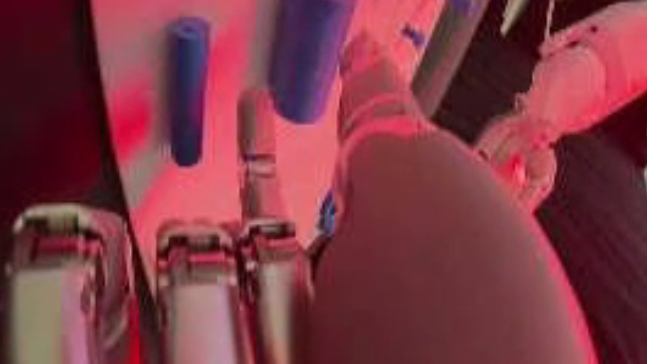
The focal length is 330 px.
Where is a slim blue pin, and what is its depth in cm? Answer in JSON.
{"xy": [189, 86], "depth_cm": 10.6}
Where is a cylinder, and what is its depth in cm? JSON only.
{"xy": [308, 42], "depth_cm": 14.1}
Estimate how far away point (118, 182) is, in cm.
12.3
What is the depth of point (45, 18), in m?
0.07
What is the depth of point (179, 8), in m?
0.10
